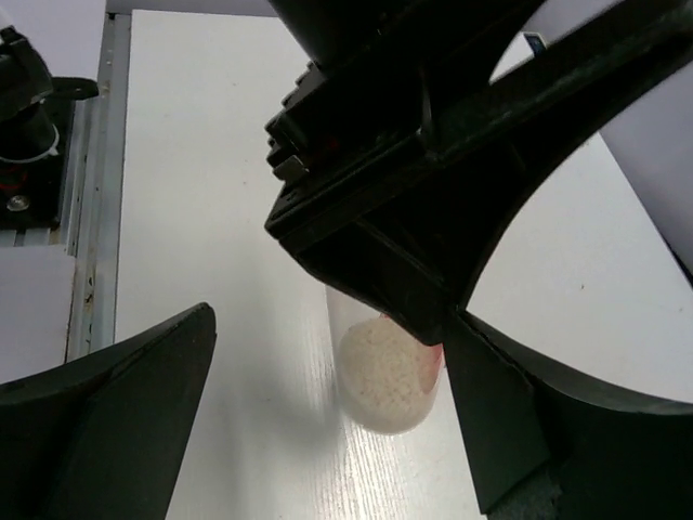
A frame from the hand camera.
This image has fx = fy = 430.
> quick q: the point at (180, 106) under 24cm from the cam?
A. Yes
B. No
B
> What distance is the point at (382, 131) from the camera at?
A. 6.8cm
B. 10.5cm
B
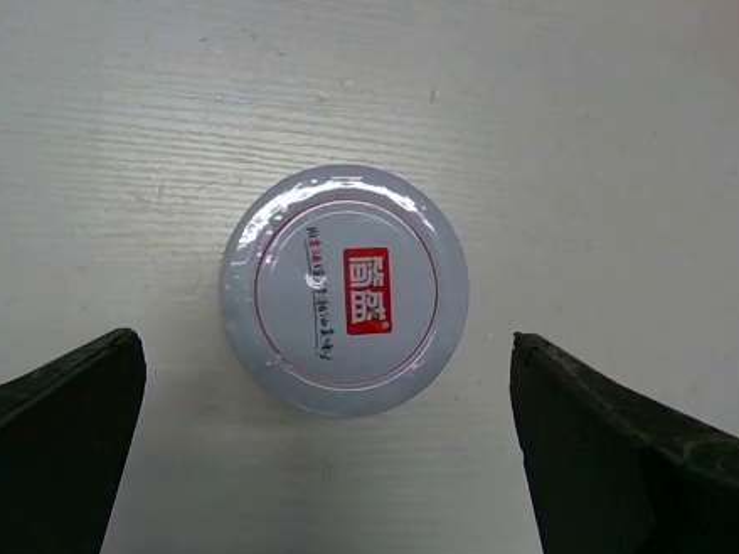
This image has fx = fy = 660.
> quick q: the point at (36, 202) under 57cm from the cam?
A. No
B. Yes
B
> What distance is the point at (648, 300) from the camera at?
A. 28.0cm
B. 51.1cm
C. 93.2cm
A
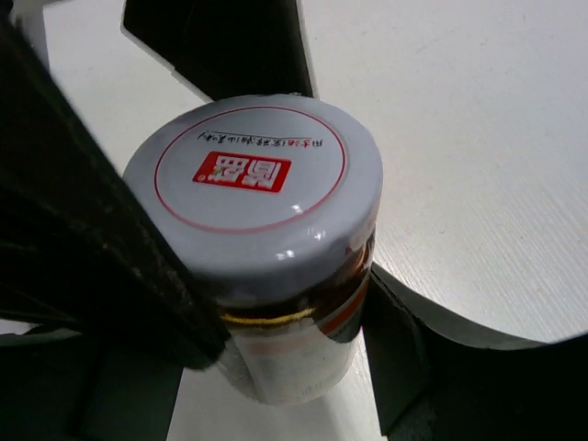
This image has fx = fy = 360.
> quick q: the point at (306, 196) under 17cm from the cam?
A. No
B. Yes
B
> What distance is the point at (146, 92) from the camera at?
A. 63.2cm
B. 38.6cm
B
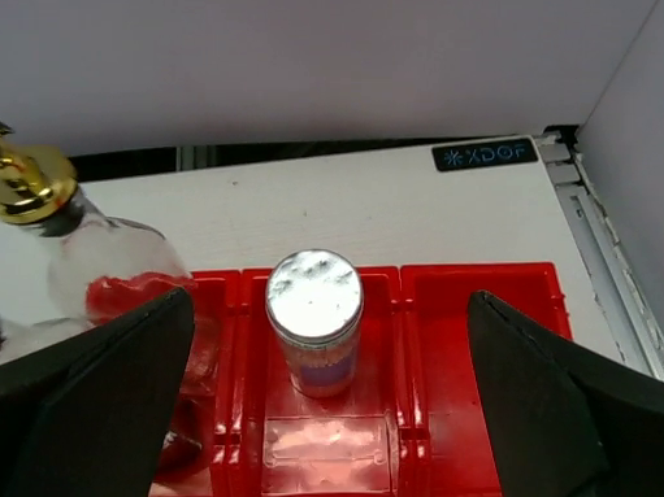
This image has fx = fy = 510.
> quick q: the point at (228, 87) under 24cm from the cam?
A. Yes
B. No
B
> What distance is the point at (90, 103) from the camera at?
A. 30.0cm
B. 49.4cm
B
